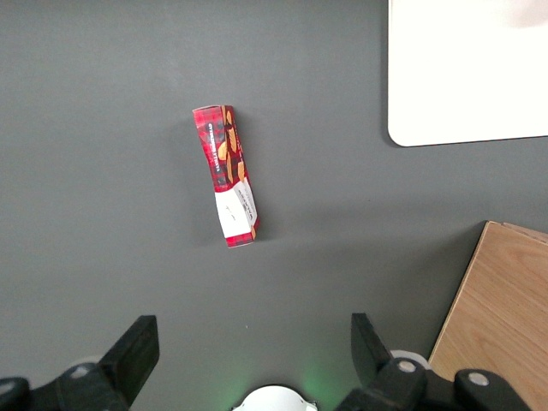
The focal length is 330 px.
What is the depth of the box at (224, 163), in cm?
50.8
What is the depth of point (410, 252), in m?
0.64
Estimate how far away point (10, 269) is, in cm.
64.3
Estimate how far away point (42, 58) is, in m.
0.55
